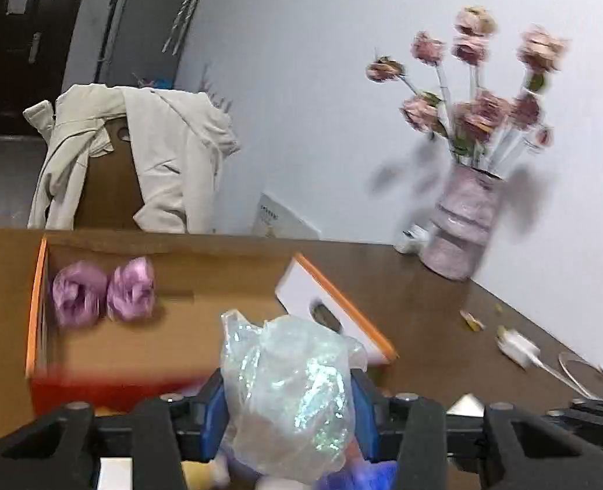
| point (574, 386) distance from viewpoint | 58.5 cm |
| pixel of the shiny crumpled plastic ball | (291, 396) |
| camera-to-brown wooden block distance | not in frame |
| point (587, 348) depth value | 71.1 cm |
